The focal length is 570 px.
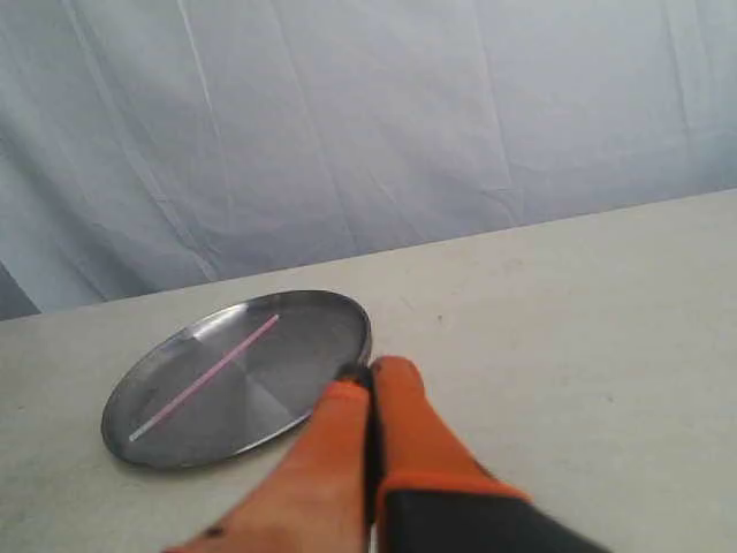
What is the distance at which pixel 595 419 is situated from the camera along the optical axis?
1.271 ft

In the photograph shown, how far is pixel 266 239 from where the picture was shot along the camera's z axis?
0.901m

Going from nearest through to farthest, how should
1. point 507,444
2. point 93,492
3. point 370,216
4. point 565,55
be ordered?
1. point 507,444
2. point 93,492
3. point 565,55
4. point 370,216

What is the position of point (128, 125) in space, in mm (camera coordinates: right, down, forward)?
(-351, -188, 841)

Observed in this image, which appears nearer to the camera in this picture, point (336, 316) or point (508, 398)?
point (508, 398)

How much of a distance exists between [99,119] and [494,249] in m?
0.602

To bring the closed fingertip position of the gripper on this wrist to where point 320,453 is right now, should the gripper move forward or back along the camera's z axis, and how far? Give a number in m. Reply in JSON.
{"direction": "back", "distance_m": 0.039}

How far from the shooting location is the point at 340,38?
740mm

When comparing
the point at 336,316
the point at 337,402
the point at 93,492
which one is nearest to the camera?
the point at 337,402

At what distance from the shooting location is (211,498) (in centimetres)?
40.9

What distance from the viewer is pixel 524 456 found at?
0.374m

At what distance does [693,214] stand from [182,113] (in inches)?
26.36

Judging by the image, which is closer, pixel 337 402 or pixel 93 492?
pixel 337 402

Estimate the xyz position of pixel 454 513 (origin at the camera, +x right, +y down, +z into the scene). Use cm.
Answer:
(1.0, 3.1, 6.8)

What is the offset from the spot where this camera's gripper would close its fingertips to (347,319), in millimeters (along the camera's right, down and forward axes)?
(-20, 38, 469)

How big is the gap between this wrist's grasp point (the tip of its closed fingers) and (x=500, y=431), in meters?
0.309

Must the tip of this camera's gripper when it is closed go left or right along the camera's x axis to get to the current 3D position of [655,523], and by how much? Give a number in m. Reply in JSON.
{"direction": "right", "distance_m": 0.157}

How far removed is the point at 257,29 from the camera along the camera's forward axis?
0.749 meters

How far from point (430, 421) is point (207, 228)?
85.9 centimetres

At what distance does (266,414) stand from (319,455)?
42.4 centimetres

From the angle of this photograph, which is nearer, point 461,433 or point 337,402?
point 337,402

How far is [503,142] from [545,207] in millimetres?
116

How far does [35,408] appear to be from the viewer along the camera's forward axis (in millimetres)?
597

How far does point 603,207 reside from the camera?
2.641 feet

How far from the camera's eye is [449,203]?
2.730 feet

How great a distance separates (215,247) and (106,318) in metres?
0.205

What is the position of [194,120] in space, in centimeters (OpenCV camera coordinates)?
(-24.9, -19.1, 82.3)
